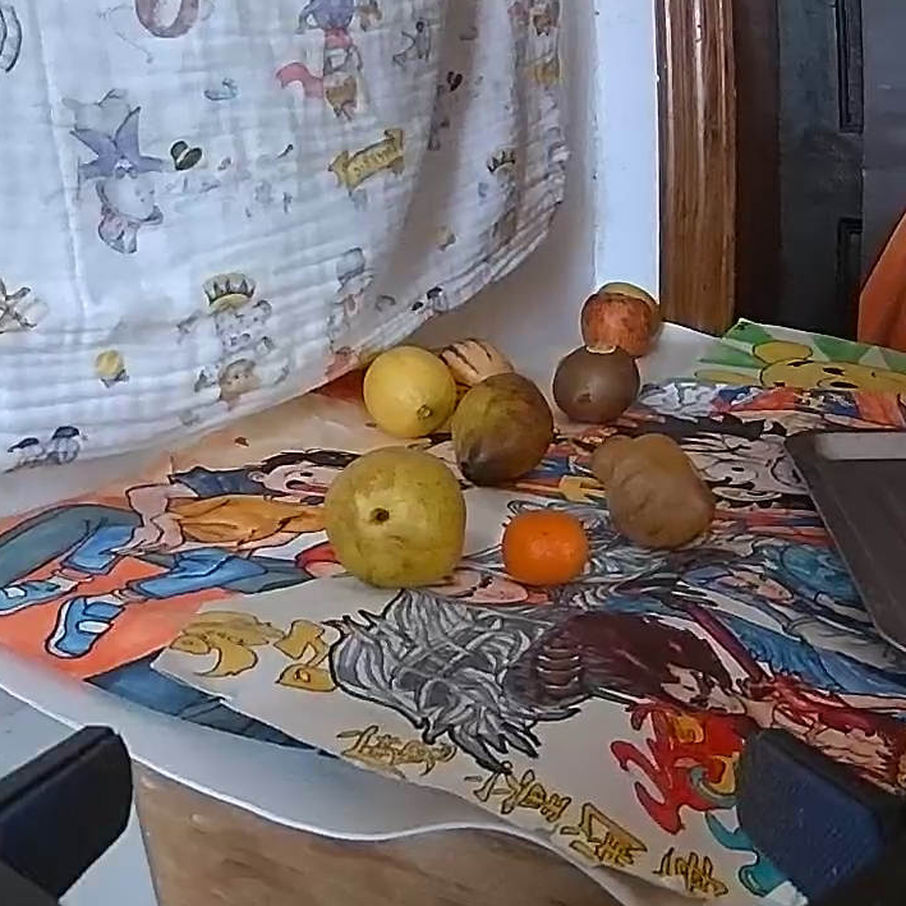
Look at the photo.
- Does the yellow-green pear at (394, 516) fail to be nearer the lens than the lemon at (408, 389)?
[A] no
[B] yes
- A
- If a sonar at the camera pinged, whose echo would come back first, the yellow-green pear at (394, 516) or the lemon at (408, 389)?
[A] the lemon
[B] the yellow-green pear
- B
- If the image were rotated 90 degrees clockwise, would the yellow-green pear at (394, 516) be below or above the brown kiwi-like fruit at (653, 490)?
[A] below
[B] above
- B
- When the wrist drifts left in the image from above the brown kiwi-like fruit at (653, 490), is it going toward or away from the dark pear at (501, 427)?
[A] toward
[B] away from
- A
